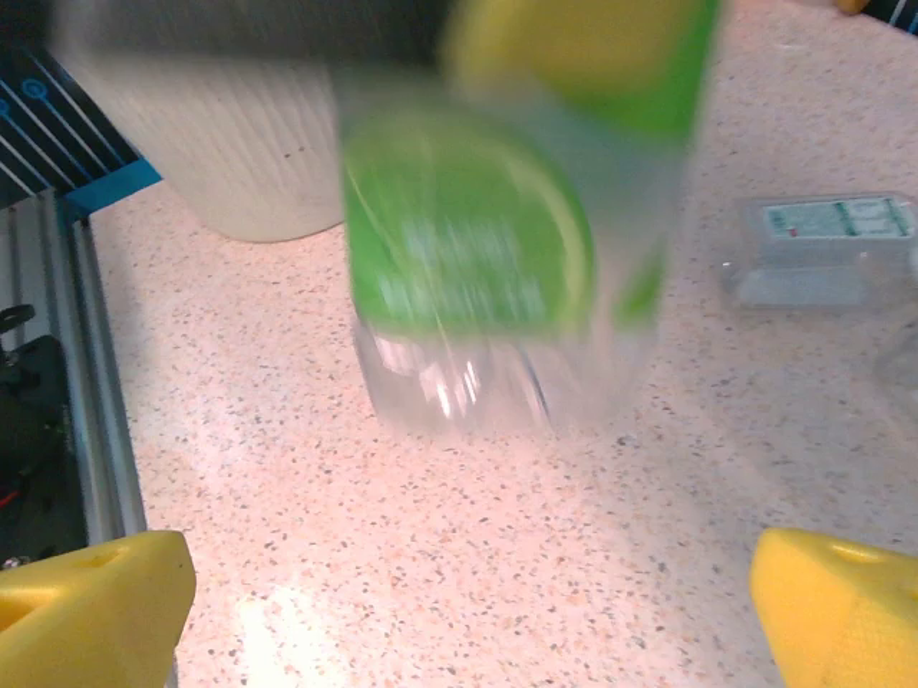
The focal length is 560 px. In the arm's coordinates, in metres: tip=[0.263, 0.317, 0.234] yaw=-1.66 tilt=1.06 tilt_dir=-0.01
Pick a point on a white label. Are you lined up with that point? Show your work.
White label: at (855, 218)
Going straight down, the gripper lands at: (535, 669)
Offset right in the picture ≈ 0.197 m
Offset up in the picture ≈ 0.209 m
Picture right, in the arm's axes = (cos(yaw), sin(yaw)) = (cos(-1.66), sin(-1.66)) = (-0.089, -0.996)
Picture up, in the arm's axes = (-sin(yaw), cos(yaw)) = (0.996, -0.089)
Move = offset right · picture right + offset up · picture up = 0.197 · (-0.089, -0.996) + 0.209 · (0.996, -0.089) = (0.191, -0.215) m
Target = tip + move = (0.263, 0.317) + (0.191, -0.215) = (0.454, 0.102) m
Distance to move = √(0.191² + (-0.215)²) = 0.288 m
Lined up (within 0.02 m)? 0.288 ≥ 0.02, so no
